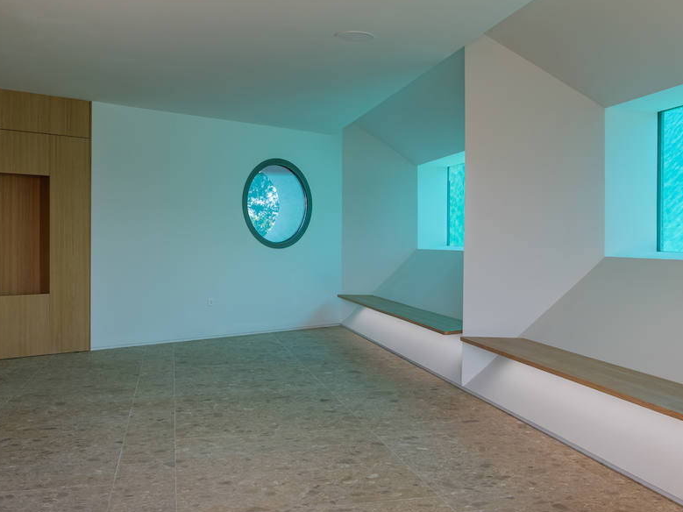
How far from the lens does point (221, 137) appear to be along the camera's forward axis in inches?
310

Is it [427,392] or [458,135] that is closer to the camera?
[427,392]

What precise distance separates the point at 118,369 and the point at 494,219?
3683 millimetres

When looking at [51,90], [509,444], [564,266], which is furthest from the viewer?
[51,90]

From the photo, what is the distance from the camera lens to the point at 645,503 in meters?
2.86

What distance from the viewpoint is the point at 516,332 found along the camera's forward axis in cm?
477

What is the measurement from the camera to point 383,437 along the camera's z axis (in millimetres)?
4027

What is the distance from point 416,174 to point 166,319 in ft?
11.6

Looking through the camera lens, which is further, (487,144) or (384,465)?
(487,144)

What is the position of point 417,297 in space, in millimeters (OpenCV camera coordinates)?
(907, 477, 7526)

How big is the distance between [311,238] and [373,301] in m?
1.26

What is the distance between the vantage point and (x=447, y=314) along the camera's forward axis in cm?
673

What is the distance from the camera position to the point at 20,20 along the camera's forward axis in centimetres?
455

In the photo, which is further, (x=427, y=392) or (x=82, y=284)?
(x=82, y=284)

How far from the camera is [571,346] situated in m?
4.22

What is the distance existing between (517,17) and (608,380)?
2408mm

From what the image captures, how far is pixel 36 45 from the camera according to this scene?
5.13m

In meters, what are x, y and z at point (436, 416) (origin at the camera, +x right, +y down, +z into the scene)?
(0.66, 1.08, 4.43)

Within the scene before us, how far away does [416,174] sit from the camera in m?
8.47

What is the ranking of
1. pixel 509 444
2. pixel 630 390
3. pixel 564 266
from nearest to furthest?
pixel 630 390 < pixel 509 444 < pixel 564 266

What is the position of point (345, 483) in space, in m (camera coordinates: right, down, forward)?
(0.04, 1.11, 3.29)

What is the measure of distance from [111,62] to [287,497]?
4001 millimetres

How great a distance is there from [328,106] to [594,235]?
3.57m
